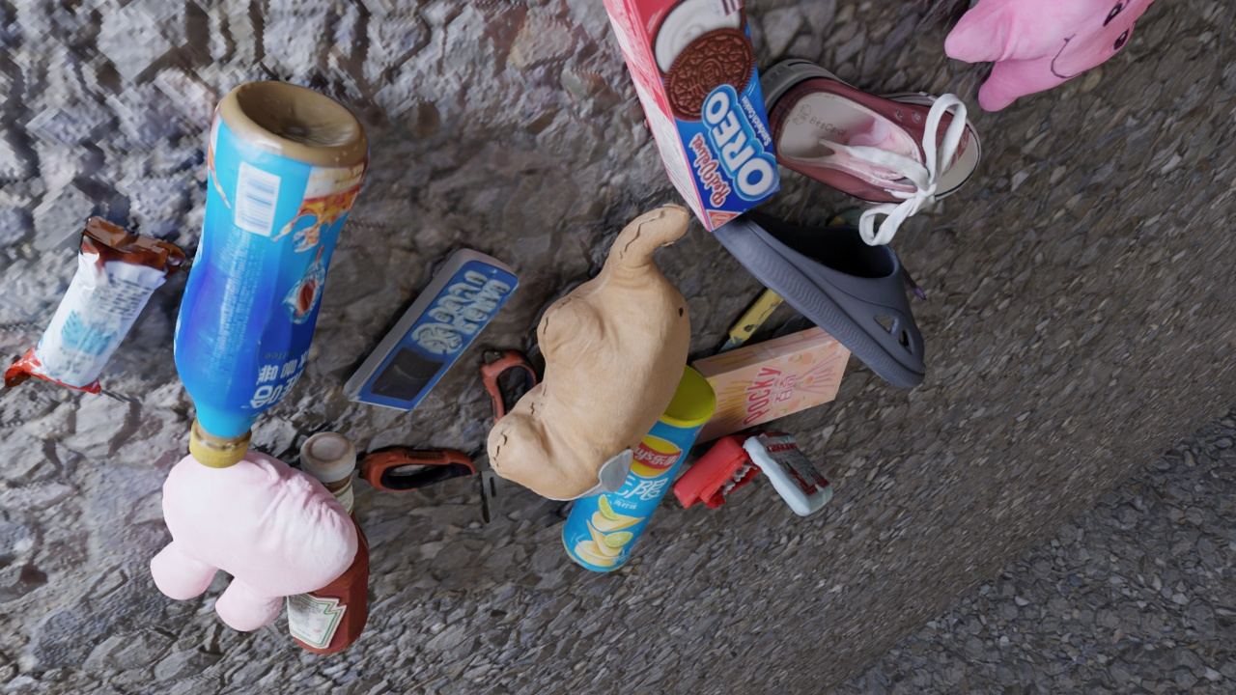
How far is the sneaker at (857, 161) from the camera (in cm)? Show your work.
Opposite edges: (773, 148), (981, 148)
Actual size parallel to the image plane ≈ 14.2 cm
Size in the image = 981 − 773 = 208 px
Focal length ≈ 890 px
Distance = focal length × actual size / size in the image = 890 × 14.2 / 208 = 60.8 cm
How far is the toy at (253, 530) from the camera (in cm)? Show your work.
Opposite edges: (150, 561), (354, 561)
Actual size parallel to the image plane ≈ 12.8 cm
Size in the image = 354 − 150 = 204 px
Distance = focal length × actual size / size in the image = 890 × 12.8 / 204 = 55.8 cm
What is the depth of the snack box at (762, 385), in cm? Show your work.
Opposite edges: (697, 441), (850, 352)
Actual size parallel to the image plane ≈ 15.7 cm
Size in the image = √((850 − 697)² + (441 − 352)²) = 177 px
Distance = focal length × actual size / size in the image = 890 × 15.7 / 177 = 78.9 cm
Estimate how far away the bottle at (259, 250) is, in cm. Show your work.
Opposite edges: (296, 84), (227, 467)
Actual size parallel to the image plane ≈ 19.3 cm
Size in the image = √((296 − 227)² + (467 − 84)²) = 389 px
Distance = focal length × actual size / size in the image = 890 × 19.3 / 389 = 44.2 cm
